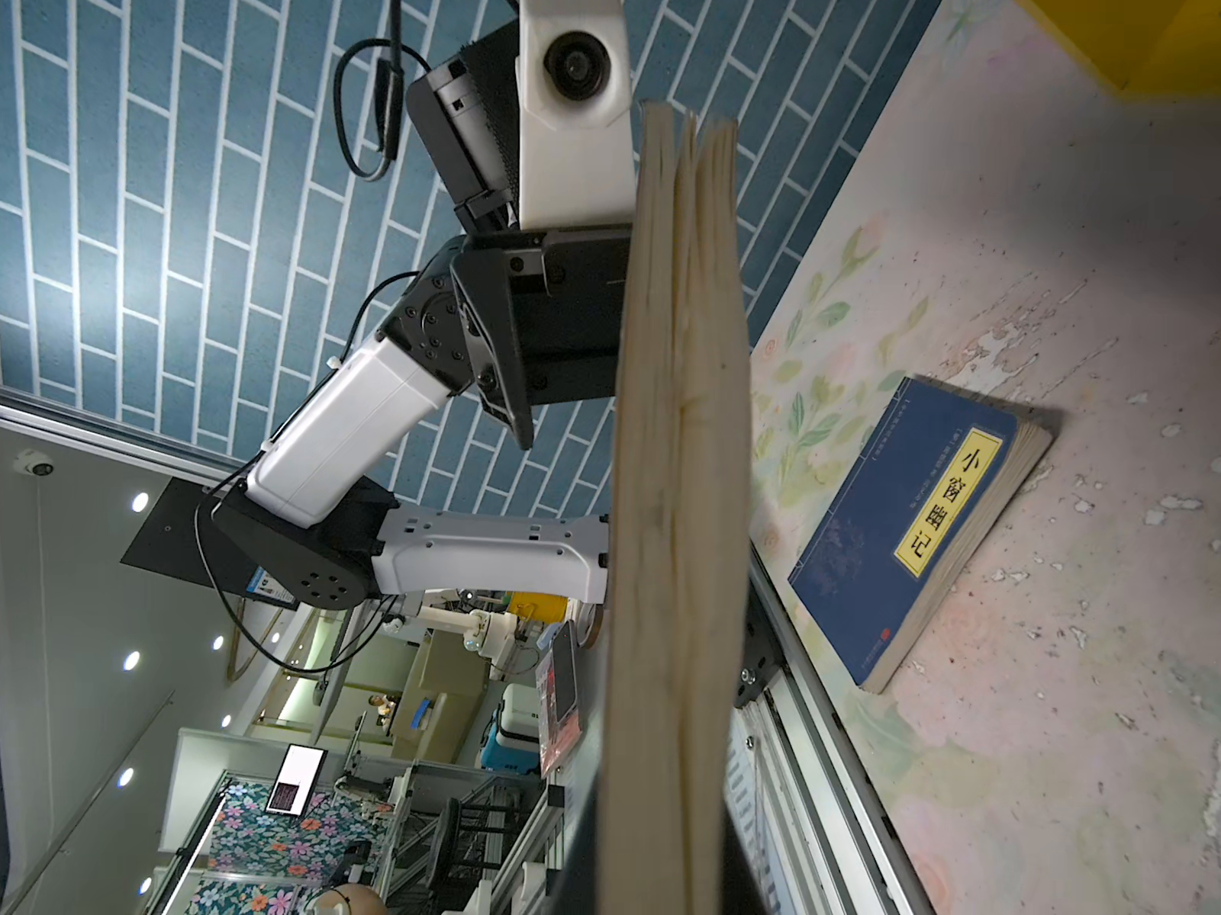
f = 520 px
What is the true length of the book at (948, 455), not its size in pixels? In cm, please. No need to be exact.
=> I'd say 18 centimeters.
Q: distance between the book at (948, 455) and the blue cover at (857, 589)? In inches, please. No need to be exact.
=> It comes to 4 inches.
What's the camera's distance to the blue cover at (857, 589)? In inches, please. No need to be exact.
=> Somewhere near 15 inches.
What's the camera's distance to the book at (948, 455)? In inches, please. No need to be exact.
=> Estimated at 13 inches.
